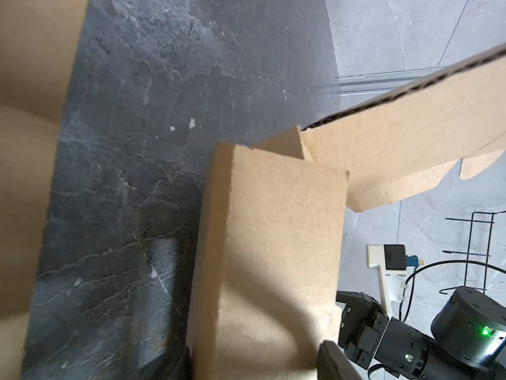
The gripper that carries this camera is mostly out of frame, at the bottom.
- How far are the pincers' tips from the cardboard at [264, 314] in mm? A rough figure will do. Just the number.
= 24
